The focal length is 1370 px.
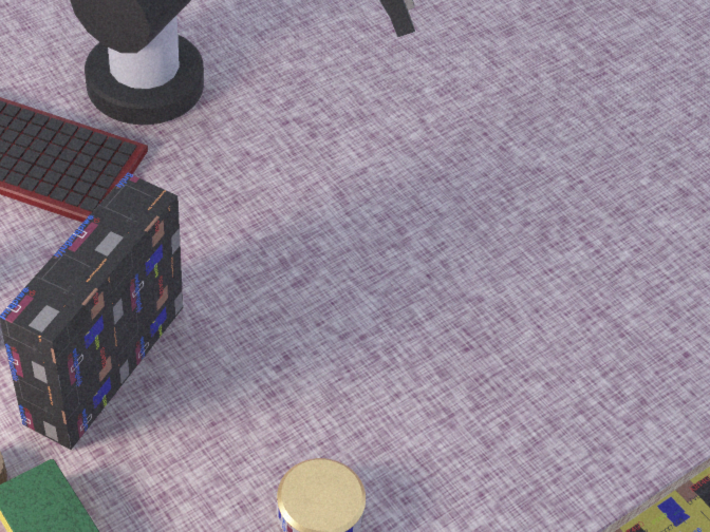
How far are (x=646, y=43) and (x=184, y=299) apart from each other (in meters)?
0.725

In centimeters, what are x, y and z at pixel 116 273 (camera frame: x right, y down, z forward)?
(-22.3, 0.7, 128.3)

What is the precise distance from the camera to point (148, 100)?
1.625 metres

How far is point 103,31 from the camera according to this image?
1560mm

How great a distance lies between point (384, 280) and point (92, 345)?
1.194 feet

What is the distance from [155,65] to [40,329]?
489 millimetres

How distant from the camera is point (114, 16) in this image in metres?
1.531

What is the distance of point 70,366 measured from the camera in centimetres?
127.4

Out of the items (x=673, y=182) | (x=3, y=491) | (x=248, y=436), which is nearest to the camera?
(x=3, y=491)

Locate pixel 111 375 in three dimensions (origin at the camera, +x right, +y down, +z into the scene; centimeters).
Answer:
(-24.4, 11.0, 137.4)

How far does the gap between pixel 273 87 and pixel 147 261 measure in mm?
439

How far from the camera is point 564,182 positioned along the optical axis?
1636 millimetres

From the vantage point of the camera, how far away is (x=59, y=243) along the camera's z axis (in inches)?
60.01

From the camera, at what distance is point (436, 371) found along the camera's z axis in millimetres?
1451

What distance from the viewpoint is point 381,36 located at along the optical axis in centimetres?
177.7

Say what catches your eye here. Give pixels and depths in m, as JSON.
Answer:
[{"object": "box", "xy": [95, 310], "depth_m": 1.274}]

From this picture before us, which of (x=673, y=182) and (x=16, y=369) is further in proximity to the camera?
(x=673, y=182)
